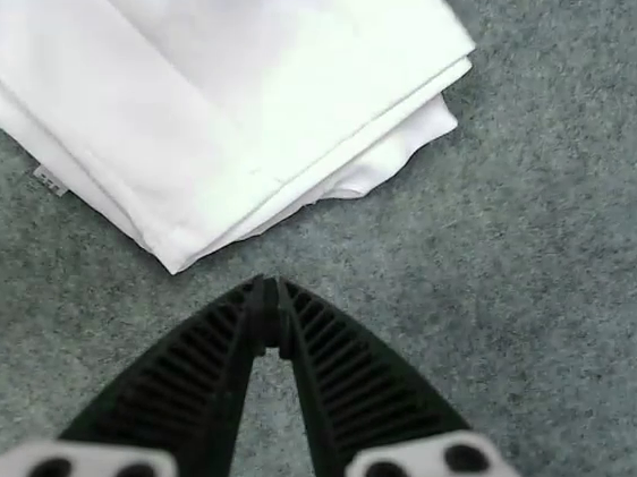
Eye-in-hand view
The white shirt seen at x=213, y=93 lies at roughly 19.8 centimeters from the camera.
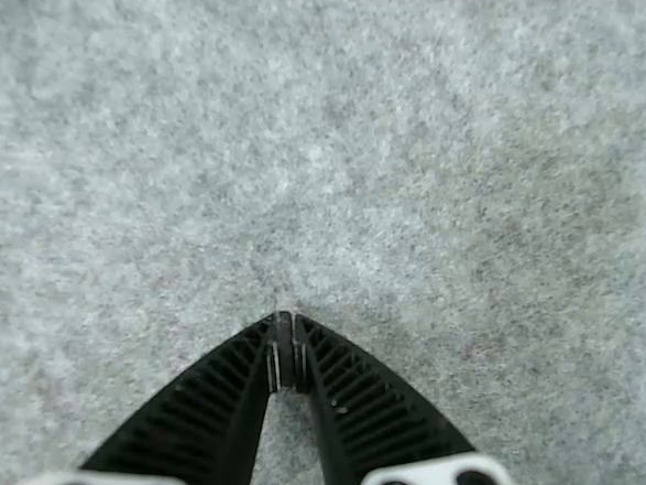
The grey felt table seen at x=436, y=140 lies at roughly 12.5 centimeters from the camera.
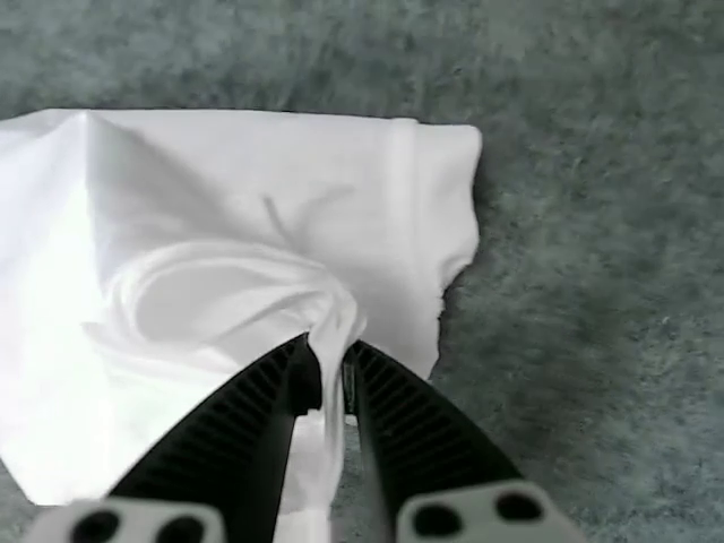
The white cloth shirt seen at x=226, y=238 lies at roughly 16.7 centimeters from the camera.
